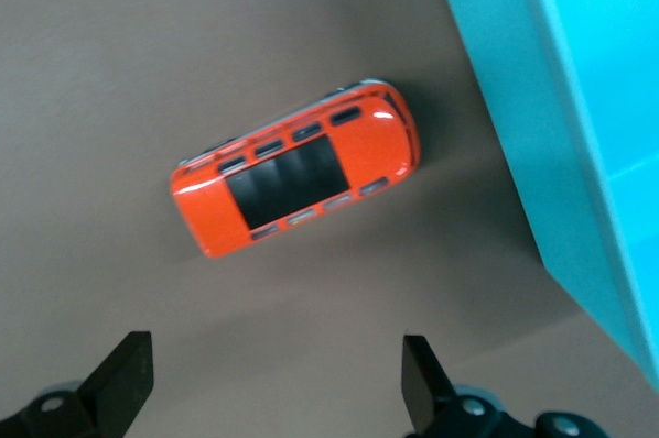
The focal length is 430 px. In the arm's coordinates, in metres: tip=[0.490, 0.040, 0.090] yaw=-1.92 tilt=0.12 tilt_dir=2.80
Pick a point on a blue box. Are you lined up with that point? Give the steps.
Blue box: at (526, 111)
Going straight down, the gripper lands at: (289, 251)
Error right in the image ≈ 0.104 m
Error up in the image ≈ 0.086 m
Image right, in the arm's axes = (cos(yaw), sin(yaw)) = (cos(-1.92), sin(-1.92)) = (-0.342, -0.940)
Image up, in the arm's axes = (-sin(yaw), cos(yaw)) = (0.940, -0.342)
Move = error right × image right + error up × image up = 0.104 × (-0.342, -0.940) + 0.086 × (0.940, -0.342) = (0.045, -0.127) m
New position = tip + move = (0.490, 0.040) + (0.045, -0.127) = (0.535, -0.087) m
Distance to move = √(0.045² + (-0.127)²) = 0.135 m
Lined up (within 0.02 m)? 0.135 ≥ 0.02, so no
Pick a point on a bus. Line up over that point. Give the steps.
Bus: at (298, 168)
Going straight down, the gripper lands at: (289, 251)
Error right in the image ≈ 0.007 m
Error up in the image ≈ 0.061 m
Image right, in the arm's axes = (cos(yaw), sin(yaw)) = (cos(-1.92), sin(-1.92)) = (-0.342, -0.940)
Image up, in the arm's axes = (-sin(yaw), cos(yaw)) = (0.940, -0.342)
Move = error right × image right + error up × image up = 0.007 × (-0.342, -0.940) + 0.061 × (0.940, -0.342) = (0.055, -0.027) m
New position = tip + move = (0.490, 0.040) + (0.055, -0.027) = (0.545, 0.013) m
Distance to move = √(0.055² + (-0.027)²) = 0.061 m
Lined up already (within 0.02 m)? 0.061 ≥ 0.02, so no
